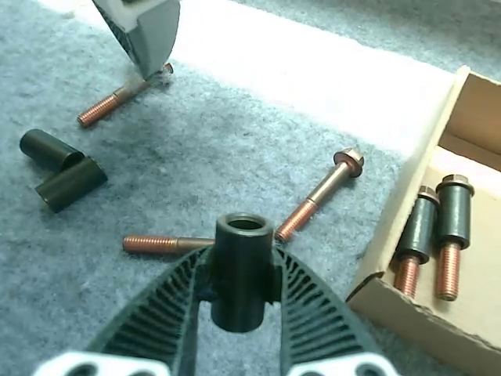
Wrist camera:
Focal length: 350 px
Width-wise, the dark sleeve comes in at 21 millimetres.
The distance between the camera and the loose bolt comes out to 189 millimetres.
In real life, the dark sleeve is about 39 millimetres long.
The loose bolt at pixel (x=168, y=244) and the dark sleeve at pixel (x=243, y=273) are 88 millimetres apart.
From where the picture was taken, the dark sleeve is about 112 millimetres away.
